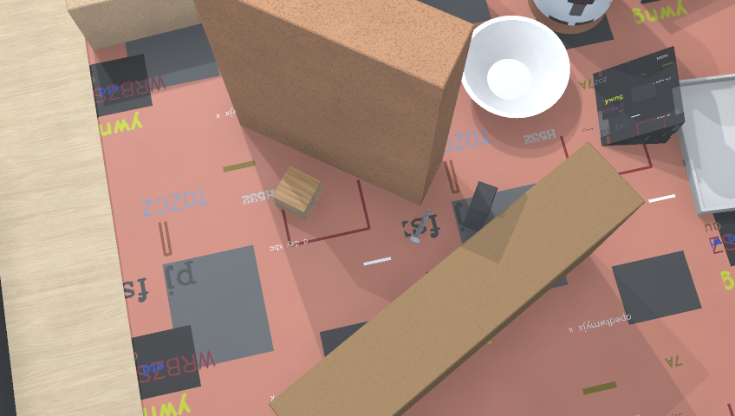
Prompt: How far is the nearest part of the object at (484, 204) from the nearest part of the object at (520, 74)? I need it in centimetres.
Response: 6.2

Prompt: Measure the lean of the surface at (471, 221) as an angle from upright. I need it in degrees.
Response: 0

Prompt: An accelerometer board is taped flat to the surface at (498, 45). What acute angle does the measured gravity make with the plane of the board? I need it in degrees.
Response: 41

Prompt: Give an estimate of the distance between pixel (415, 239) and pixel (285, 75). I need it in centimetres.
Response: 17.9

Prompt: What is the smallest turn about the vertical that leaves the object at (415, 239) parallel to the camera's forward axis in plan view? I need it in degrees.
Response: 26

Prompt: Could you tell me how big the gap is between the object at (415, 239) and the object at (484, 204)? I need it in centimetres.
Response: 2.6

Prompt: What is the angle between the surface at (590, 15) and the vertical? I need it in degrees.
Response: 0

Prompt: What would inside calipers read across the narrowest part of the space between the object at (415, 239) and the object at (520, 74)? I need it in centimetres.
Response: 8.7

